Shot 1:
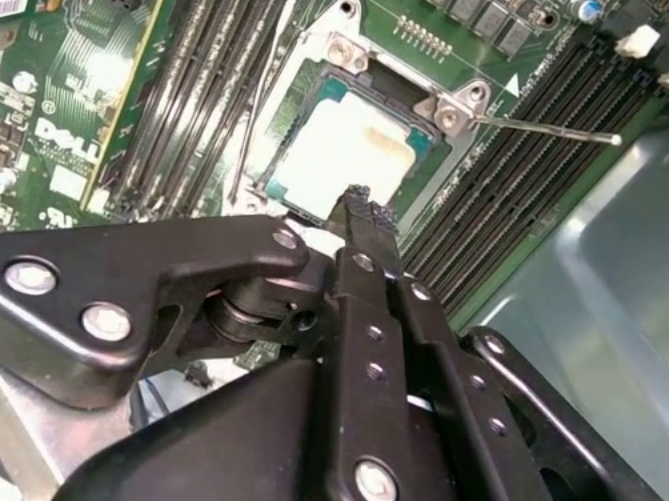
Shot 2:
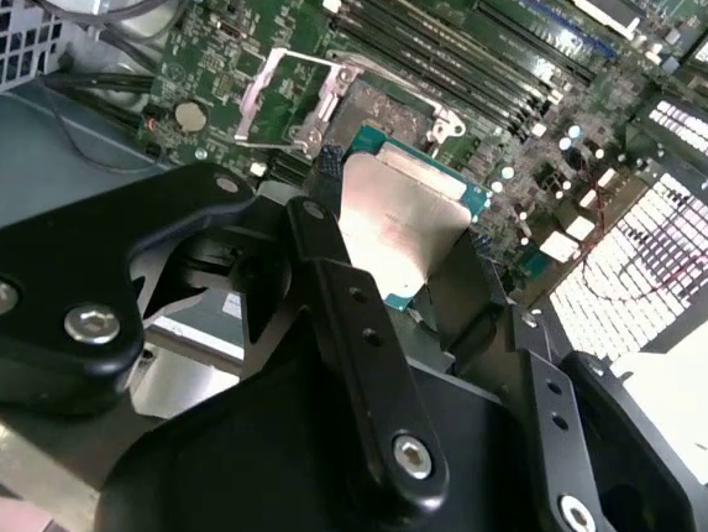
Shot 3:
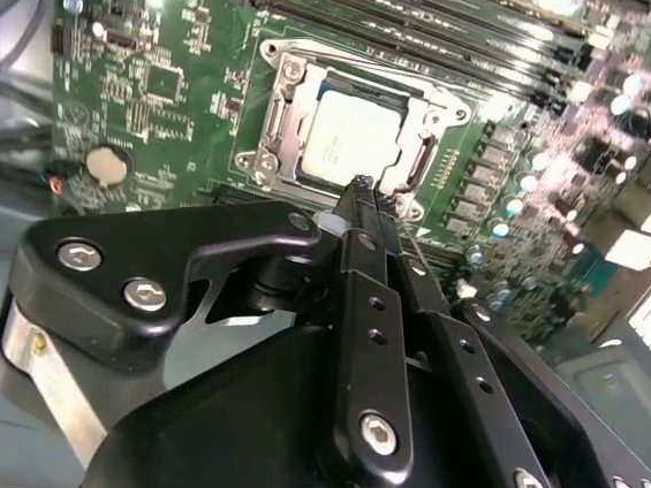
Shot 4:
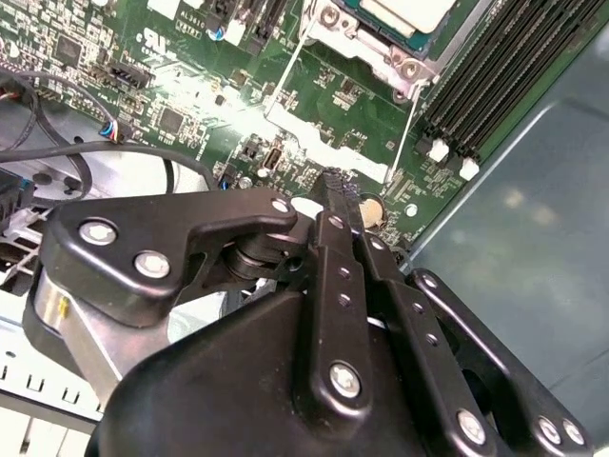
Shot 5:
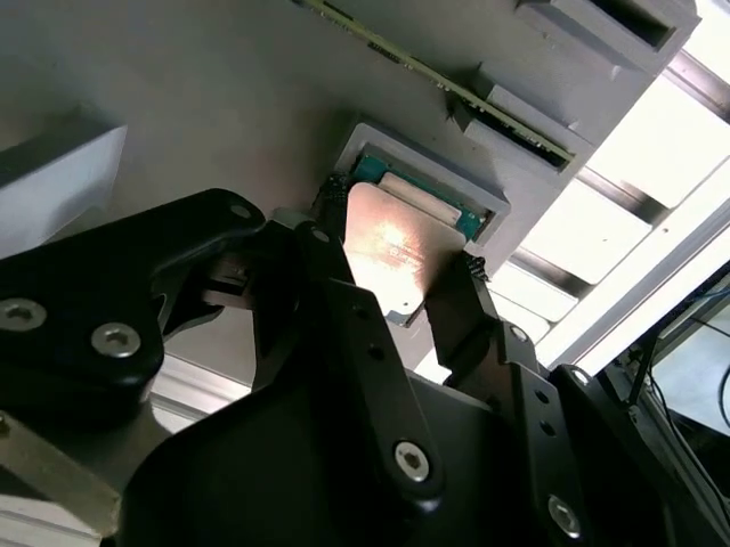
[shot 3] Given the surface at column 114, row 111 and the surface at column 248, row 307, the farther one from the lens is the surface at column 114, row 111.
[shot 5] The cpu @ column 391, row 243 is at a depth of 14.6 cm.
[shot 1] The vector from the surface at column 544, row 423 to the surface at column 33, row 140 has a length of 20.8 cm.
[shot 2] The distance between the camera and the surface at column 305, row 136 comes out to 32.5 cm.
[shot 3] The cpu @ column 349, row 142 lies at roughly 21.8 cm from the camera.
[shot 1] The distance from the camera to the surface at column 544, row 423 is 10.5 cm.
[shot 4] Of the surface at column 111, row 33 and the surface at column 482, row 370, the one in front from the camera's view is the surface at column 482, row 370.
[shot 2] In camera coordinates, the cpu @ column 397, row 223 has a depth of 14.9 cm.
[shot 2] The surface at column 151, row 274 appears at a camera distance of 8.7 cm.
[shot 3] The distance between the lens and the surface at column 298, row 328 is 8.7 cm.
